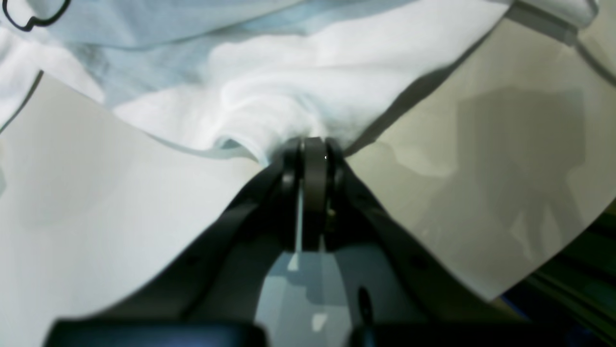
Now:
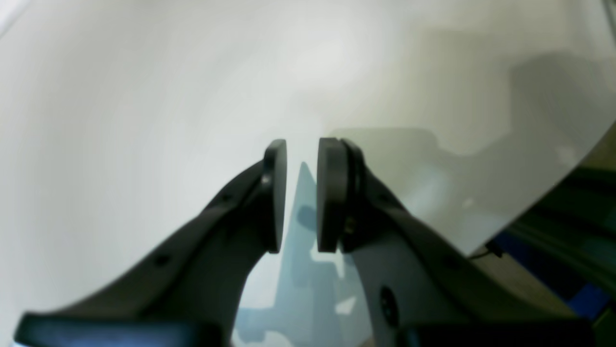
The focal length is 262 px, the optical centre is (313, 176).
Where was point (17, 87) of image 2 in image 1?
out of view
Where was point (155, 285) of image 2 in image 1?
on the gripper
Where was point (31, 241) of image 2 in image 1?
out of view
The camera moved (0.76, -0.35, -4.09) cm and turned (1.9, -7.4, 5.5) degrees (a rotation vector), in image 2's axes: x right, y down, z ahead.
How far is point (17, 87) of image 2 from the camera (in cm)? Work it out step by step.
In image 1: out of view, so can't triangulate
Estimated depth: about 17.2 cm
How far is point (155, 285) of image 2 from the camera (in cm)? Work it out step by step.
In image 1: it moves with the camera, so can't triangulate
Estimated depth: about 5.3 cm
